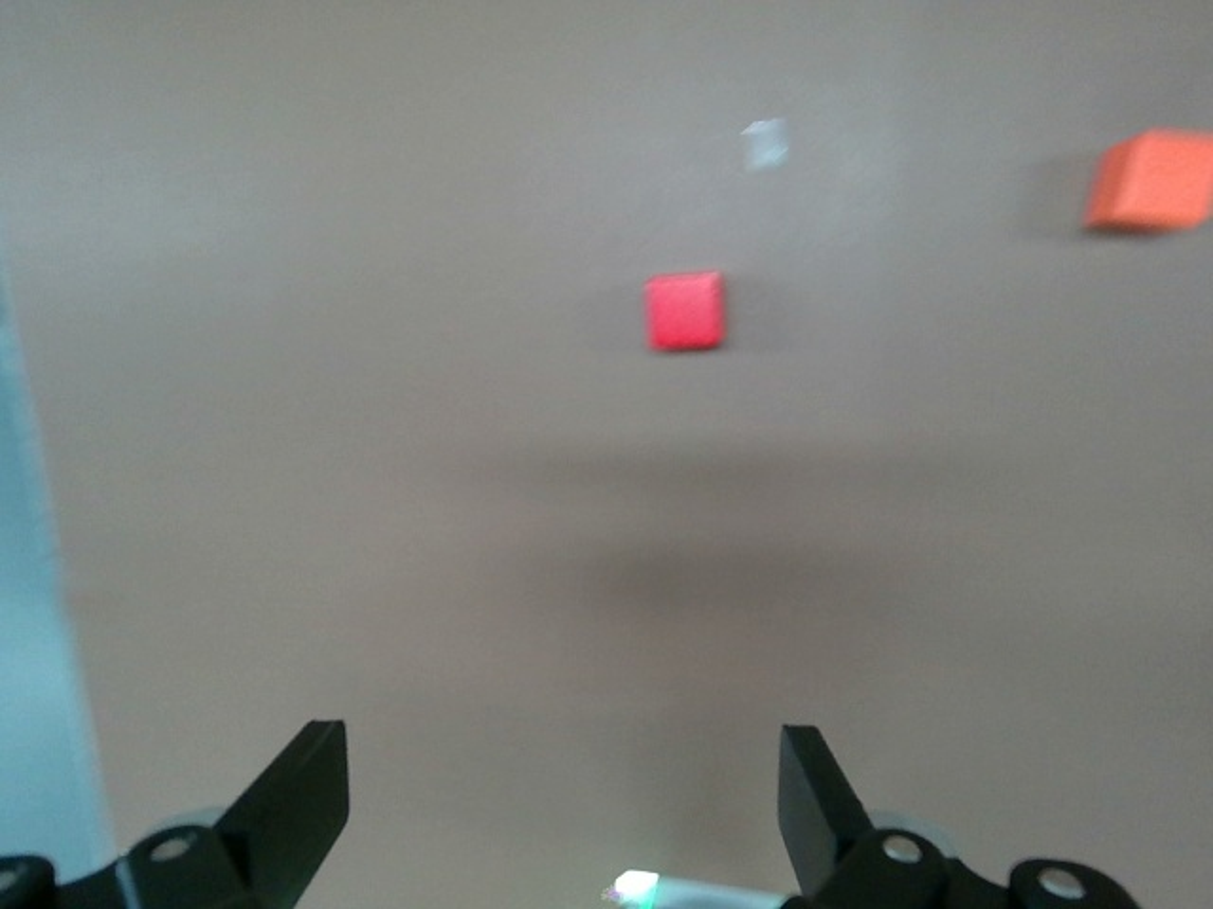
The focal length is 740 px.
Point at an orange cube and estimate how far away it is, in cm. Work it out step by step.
Location: (1151, 180)
Opposite edges: (1147, 131), (1147, 231)
Span in the image = 231 − 131 = 100 px
True span ≈ 5.9 cm
Depth = focal length × true span ÷ span in the image = 740 × 5.9 ÷ 100 = 43.7 cm
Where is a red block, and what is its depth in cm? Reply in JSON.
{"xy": [683, 313], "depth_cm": 50.9}
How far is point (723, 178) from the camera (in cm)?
52.8
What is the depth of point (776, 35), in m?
0.501
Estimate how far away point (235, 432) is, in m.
0.647
